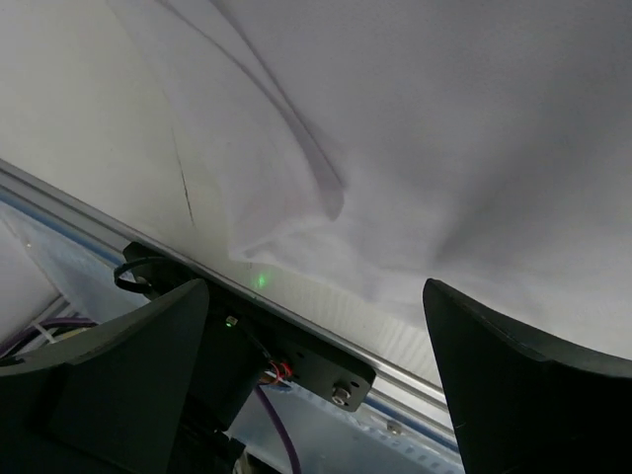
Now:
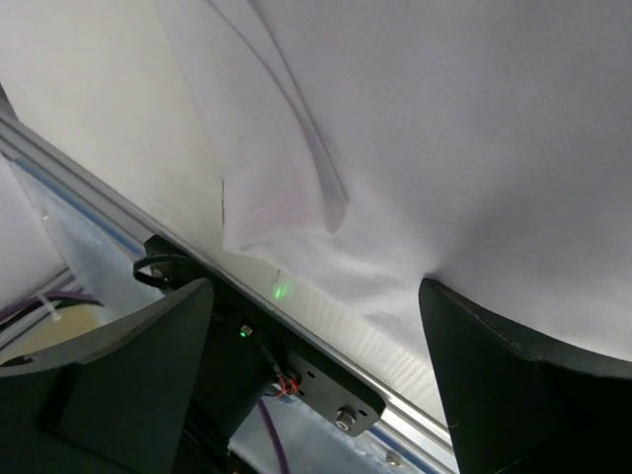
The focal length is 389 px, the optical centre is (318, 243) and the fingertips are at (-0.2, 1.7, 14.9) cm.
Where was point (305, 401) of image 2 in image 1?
[302, 384]
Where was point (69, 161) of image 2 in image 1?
[36, 180]
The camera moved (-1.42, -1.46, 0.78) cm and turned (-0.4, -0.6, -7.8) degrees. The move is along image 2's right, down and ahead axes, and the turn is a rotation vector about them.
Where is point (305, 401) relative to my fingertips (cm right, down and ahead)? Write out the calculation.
Match in image 1: (302, 384)
Lens distortion: small
With the camera's turn undone = (302, 384) rotated by (0.4, 0.6, 7.8) degrees = (287, 378)
Shift in y = 378 − 401 = -23 px
Pixels from centre = 378 − 243 = 135 px
Depth = (focal length × move down − pixels from centre × move ahead) ÷ shift = (389 × (-1.46) − 135 × 0.78) ÷ (-23) = (-567.94 − 105.3) ÷ (-23) = -673.24 ÷ (-23) = 29.3 cm
Right of the camera = (x − centre x) × depth ÷ focal length = (305 − 318) × 29.3 ÷ 389 = -1.0 cm
Down from the camera = (y − centre y) × depth ÷ focal length = (401 − 243) × 29.3 ÷ 389 = 11.9 cm
Offset = (right, down, depth) − fingertips = (-1.0, 11.9, 29.3) − (-0.2, 1.7, 14.9) = (-0.8, 10.2, 14.4) cm
Is that point where the fingertips would close? no
